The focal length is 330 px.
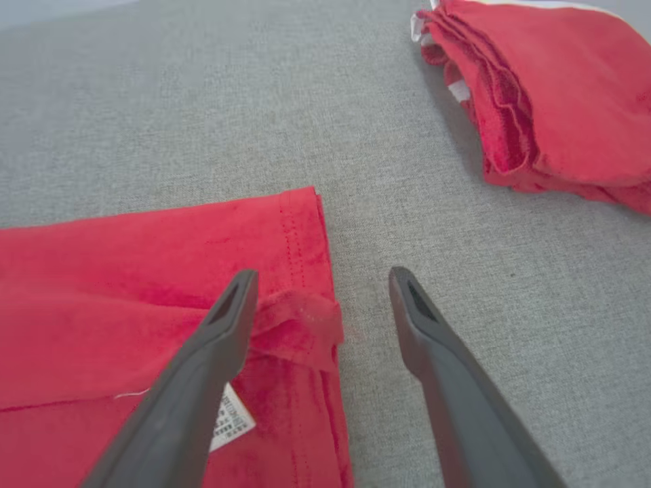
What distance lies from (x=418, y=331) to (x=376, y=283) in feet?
0.245

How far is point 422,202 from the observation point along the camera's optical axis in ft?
0.574

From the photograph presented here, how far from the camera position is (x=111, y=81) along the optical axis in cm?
22.9

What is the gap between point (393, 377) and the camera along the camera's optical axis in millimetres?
139

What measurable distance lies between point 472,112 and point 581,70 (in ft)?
0.192

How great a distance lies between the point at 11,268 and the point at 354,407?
0.176m

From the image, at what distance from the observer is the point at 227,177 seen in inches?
7.23

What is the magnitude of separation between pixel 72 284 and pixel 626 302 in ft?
0.867

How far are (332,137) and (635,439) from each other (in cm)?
20.6

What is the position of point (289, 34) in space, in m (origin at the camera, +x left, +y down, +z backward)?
(0.026, -0.152, -0.252)

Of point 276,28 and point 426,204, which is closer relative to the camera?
point 426,204

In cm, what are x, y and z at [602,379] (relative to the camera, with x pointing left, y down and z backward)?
(-12.3, 6.0, -13.6)

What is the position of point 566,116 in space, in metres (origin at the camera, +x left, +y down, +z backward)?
(-0.105, -0.056, -0.144)

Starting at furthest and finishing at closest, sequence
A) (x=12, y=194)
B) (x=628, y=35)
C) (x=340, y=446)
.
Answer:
(x=628, y=35) > (x=12, y=194) > (x=340, y=446)

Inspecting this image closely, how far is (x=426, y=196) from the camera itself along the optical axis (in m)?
0.176

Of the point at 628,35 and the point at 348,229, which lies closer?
the point at 348,229

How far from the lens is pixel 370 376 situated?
13.9cm

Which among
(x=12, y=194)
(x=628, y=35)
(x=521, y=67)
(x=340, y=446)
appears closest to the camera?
(x=340, y=446)

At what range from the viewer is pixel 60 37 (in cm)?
27.3

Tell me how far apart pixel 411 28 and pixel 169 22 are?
0.616ft

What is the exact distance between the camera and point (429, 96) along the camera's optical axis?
21.3 cm

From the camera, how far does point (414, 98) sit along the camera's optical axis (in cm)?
21.2
